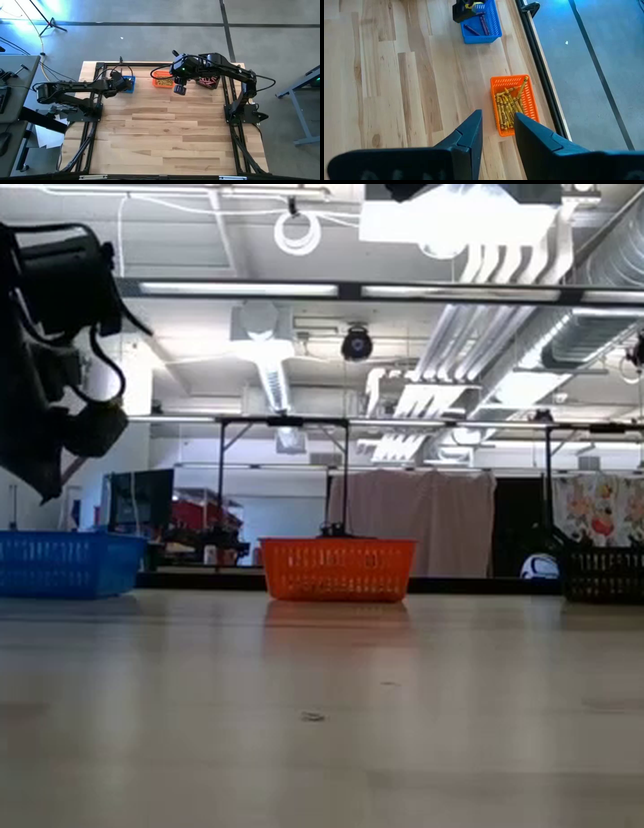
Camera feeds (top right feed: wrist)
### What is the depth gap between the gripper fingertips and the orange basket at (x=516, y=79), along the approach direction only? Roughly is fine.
It's 34 centimeters.

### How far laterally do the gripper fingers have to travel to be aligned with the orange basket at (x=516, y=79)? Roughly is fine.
Approximately 7 centimeters right.

